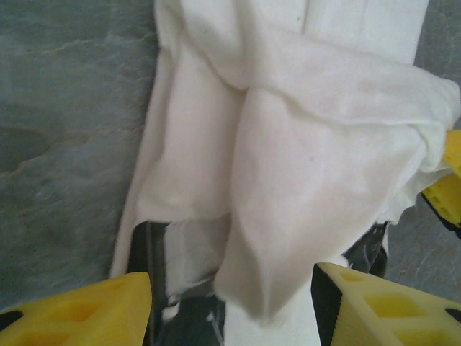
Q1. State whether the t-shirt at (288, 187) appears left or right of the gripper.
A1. right

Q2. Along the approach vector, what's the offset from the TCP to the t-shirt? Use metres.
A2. 0.034

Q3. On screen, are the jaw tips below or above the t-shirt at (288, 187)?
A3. below

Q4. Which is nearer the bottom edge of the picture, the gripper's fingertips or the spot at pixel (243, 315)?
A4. the spot at pixel (243, 315)

